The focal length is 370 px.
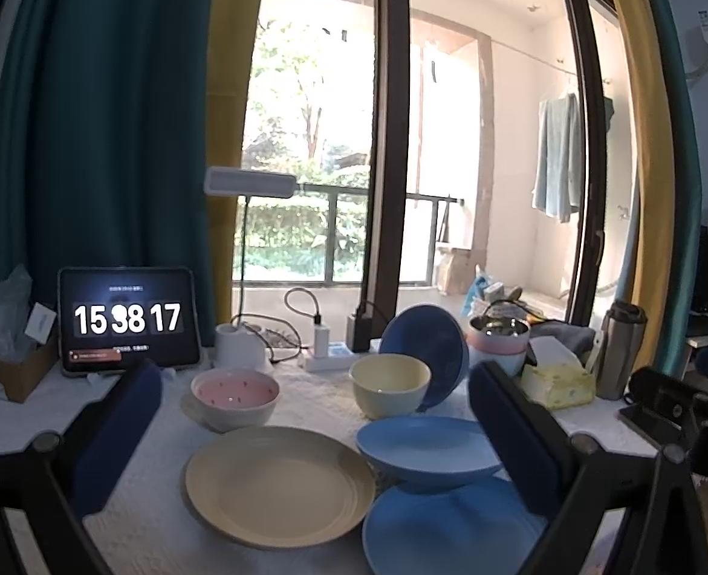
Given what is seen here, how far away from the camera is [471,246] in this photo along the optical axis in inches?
100.04

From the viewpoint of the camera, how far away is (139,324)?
0.539 m

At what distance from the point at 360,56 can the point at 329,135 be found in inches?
23.97

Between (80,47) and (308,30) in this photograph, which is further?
(308,30)

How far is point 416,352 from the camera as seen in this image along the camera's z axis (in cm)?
64.3

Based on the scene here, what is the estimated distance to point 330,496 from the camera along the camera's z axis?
350mm

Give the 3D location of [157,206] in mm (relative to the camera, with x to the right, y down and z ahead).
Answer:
(-333, -135, 556)

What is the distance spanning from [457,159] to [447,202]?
334 mm

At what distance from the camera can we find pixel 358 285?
2.473 meters

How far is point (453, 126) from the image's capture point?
8.218 ft

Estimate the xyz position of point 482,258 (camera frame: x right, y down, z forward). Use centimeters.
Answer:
(93.9, -19.8, 258.9)

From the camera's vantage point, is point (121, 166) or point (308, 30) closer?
point (121, 166)

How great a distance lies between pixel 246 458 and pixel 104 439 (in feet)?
1.200

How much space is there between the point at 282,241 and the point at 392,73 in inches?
63.42

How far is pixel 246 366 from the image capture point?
24.40 inches

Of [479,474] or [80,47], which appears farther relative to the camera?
[80,47]

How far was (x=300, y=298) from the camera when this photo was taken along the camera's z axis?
7.509 ft

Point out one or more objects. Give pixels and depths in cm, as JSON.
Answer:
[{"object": "flat cream-coloured round plate", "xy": [277, 484], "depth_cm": 35.9}]
